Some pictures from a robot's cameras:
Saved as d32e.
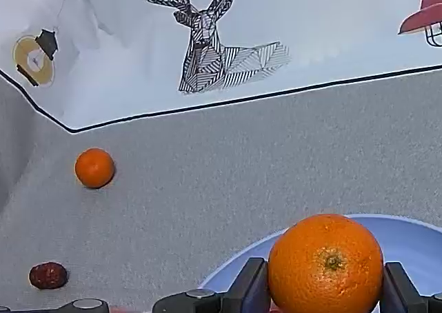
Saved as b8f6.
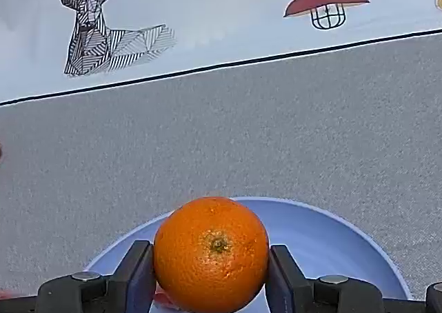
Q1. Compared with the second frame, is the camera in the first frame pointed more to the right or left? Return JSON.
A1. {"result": "left"}

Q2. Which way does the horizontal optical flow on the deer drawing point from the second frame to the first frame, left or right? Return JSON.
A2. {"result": "right"}

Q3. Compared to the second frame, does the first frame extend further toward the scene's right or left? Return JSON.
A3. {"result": "left"}

